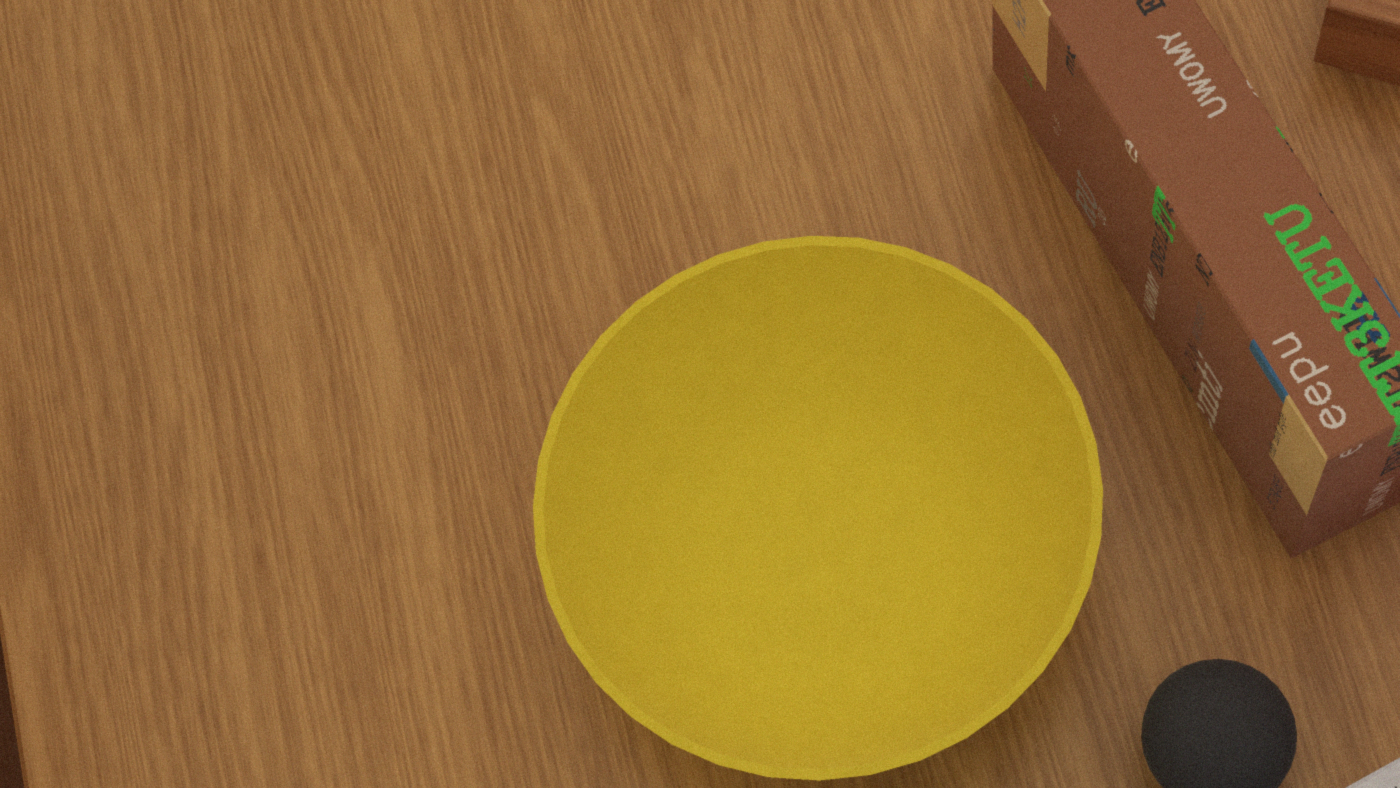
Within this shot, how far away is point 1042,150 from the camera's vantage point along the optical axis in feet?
2.742

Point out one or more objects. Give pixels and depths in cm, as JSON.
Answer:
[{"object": "ball", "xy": [1218, 728], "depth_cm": 72.7}]

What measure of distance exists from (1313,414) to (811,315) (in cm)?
16.3

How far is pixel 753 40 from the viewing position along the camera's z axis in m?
0.861

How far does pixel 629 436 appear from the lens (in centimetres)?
79.5

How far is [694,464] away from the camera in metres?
0.807

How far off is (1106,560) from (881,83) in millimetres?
172

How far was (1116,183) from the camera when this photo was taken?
2.522 ft

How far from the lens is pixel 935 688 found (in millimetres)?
765

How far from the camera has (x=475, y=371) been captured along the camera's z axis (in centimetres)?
83.2

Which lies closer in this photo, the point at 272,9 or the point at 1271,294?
the point at 1271,294

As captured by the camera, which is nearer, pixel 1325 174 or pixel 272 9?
pixel 1325 174

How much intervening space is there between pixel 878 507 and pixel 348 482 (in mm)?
164

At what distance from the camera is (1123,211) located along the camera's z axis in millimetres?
776

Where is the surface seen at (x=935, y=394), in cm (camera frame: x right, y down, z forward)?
(7.0, 0.0, 79.9)

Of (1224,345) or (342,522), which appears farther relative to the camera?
(342,522)

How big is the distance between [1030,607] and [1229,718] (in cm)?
6.6

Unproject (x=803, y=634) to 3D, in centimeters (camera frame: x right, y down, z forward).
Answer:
(3.1, 7.1, 78.8)
